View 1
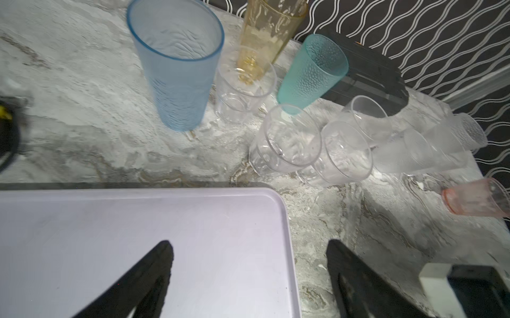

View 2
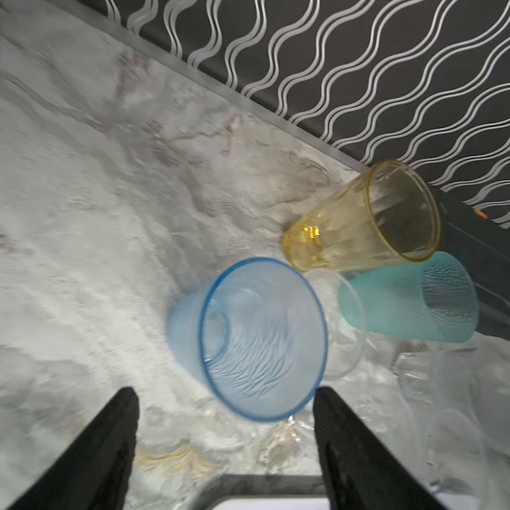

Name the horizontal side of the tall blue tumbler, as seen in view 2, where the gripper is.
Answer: left
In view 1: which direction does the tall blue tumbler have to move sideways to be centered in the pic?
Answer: right
